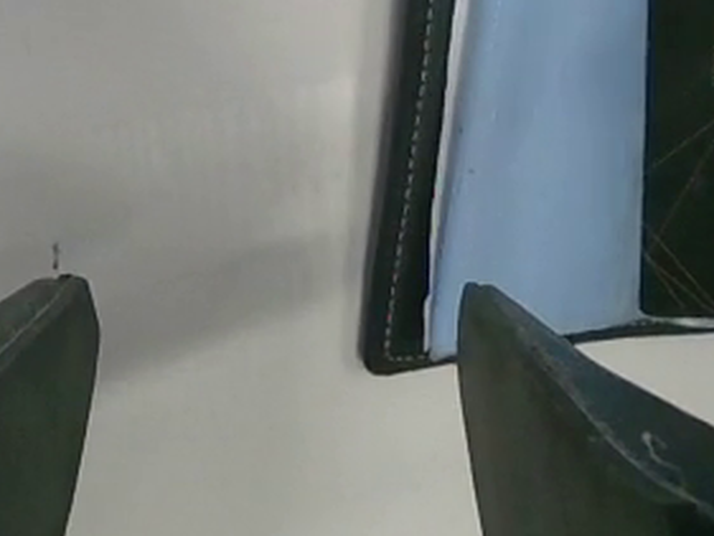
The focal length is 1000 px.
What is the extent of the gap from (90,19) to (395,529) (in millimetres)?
133

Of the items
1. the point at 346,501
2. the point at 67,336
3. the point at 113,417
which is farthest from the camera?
the point at 346,501

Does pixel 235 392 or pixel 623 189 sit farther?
pixel 623 189

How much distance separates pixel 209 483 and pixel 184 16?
0.093m

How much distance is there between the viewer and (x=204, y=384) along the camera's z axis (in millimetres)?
194

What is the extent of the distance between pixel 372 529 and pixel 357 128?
3.63 inches

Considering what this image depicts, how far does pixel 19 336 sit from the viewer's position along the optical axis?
0.114 m

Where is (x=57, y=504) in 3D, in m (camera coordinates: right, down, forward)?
(-0.040, 0.031, 0.132)

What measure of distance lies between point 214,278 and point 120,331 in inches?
0.79

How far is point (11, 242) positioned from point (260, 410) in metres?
0.062

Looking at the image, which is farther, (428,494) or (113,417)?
(428,494)

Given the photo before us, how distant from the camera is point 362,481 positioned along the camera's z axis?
22.2cm

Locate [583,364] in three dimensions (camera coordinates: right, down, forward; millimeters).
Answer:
(24, 10, 107)

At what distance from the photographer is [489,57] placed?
0.648ft

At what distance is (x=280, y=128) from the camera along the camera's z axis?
186mm

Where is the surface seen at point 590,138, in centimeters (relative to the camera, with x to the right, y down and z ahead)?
(5.0, -2.8, 21.5)

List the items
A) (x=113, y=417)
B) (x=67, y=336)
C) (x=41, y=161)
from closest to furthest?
(x=67, y=336)
(x=41, y=161)
(x=113, y=417)

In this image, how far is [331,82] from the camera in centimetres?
18.8

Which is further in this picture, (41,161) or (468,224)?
(468,224)

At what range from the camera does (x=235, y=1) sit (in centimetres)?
17.3

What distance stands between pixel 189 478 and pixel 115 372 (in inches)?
1.15

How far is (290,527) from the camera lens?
216 millimetres

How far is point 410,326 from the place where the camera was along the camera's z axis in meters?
0.207
